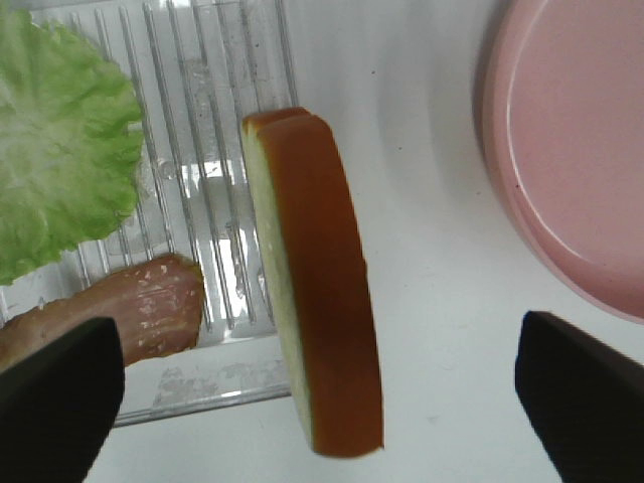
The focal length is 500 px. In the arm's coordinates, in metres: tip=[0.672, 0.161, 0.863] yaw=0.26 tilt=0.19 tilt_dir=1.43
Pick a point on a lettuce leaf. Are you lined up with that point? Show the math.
Lettuce leaf: at (70, 141)
Spot straight below the gripper: (319, 350)
Offset right in the picture ≈ -0.102 m
Offset up in the picture ≈ 0.043 m
Picture right, in the arm's axes = (cos(yaw), sin(yaw)) = (cos(0.26), sin(0.26)) = (0.966, 0.257)
Picture up, in the arm's axes = (-sin(yaw), cos(yaw)) = (-0.257, 0.966)
Move = offset right × picture right + offset up × picture up = -0.102 × (0.966, 0.257) + 0.043 × (-0.257, 0.966) = (-0.110, 0.015) m
Target = tip + move = (0.672, 0.161) + (-0.110, 0.015) = (0.562, 0.176) m
Length of the move = √((-0.110)² + 0.015²) = 0.111 m
Lined up (within 0.02 m)? 0.111 ≥ 0.02, so no
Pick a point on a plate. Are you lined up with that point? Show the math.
Plate: at (565, 96)
Spot straight below the gripper: (319, 350)
Offset right in the picture ≈ 0.131 m
Offset up in the picture ≈ 0.070 m
Picture right, in the arm's axes = (cos(yaw), sin(yaw)) = (cos(0.26), sin(0.26)) = (0.966, 0.257)
Picture up, in the arm's axes = (-sin(yaw), cos(yaw)) = (-0.257, 0.966)
Move = offset right × picture right + offset up × picture up = 0.131 × (0.966, 0.257) + 0.070 × (-0.257, 0.966) = (0.109, 0.101) m
Target = tip + move = (0.672, 0.161) + (0.109, 0.101) = (0.781, 0.262) m
Length of the move = √(0.109² + 0.101²) = 0.149 m
Lined up (within 0.02 m)? 0.149 ≥ 0.02, so no
